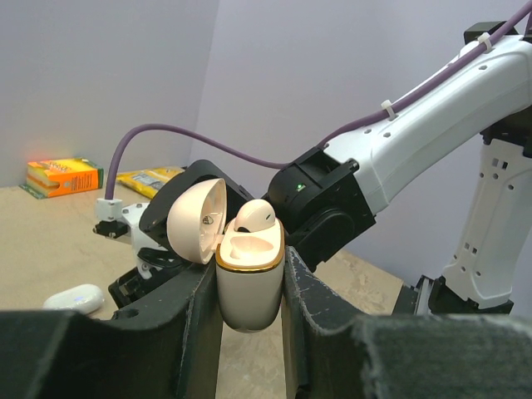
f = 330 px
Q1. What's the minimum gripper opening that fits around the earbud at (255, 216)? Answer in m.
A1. 0.015 m

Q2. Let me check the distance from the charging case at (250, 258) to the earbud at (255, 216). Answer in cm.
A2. 2.3 cm

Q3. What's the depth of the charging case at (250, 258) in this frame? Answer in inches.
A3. 4.1 in

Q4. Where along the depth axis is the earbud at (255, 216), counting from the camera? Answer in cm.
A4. 12.4 cm

